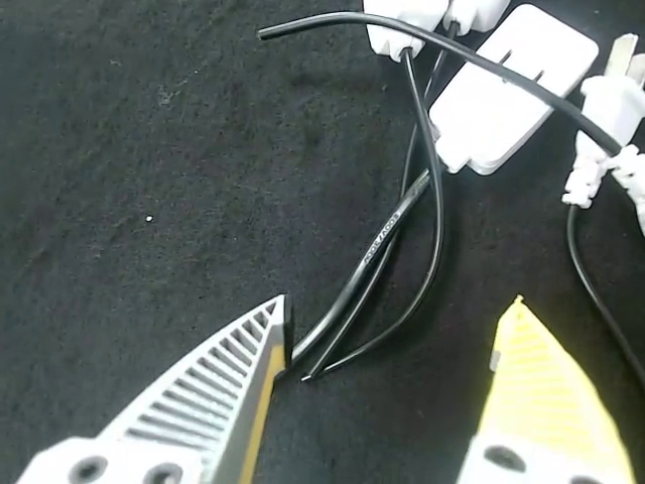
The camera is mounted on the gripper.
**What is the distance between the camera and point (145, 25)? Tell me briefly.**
Estimated at 195 mm.

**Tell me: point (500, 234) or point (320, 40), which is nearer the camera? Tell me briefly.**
Point (500, 234) is closest.

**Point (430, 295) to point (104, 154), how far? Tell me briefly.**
Somewhere around 139 mm.

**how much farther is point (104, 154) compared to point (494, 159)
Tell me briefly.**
Around 44 mm deeper.

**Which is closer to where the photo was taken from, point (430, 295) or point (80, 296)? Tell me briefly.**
point (430, 295)

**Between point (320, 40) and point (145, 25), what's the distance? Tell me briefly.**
They're about 77 mm apart.

